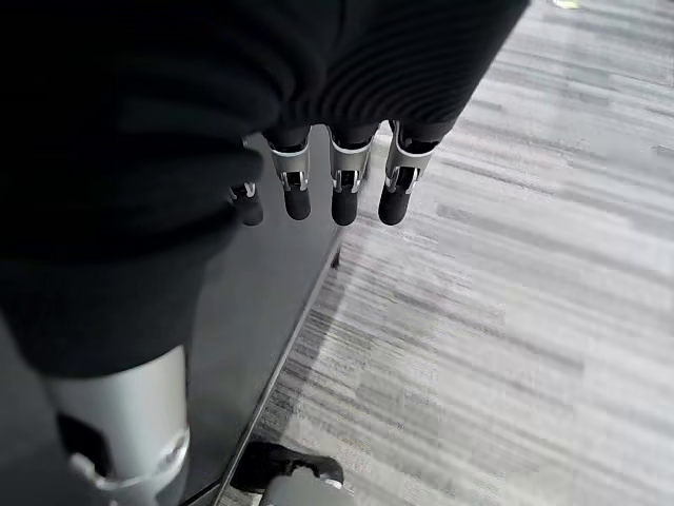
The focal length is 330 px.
Between the spot at pixel (607, 147) and the spot at pixel (474, 163), what's the distance? (in centimeters)
28.7
is the camera less than 100 centimeters away from the spot at pixel (646, 370)
Yes.
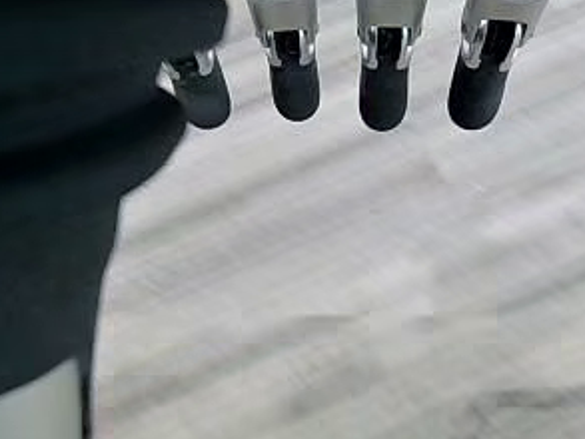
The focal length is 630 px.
Between the spot at pixel (402, 232) and the spot at pixel (92, 314), what's the distance? (in centimeters)
60.0
is the camera less than 50 centimeters away from the spot at pixel (402, 232)
No.
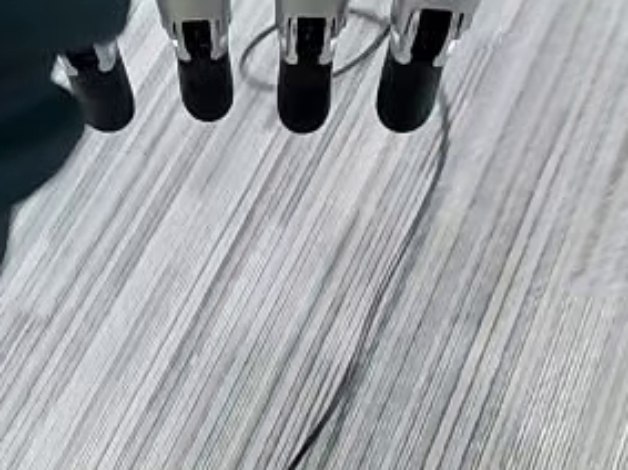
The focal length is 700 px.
Between the spot at pixel (156, 400) and the spot at pixel (527, 211), what's the distance? (in centimeters)
39.2
is the camera less than 30 centimeters away from the spot at pixel (586, 65)
No.
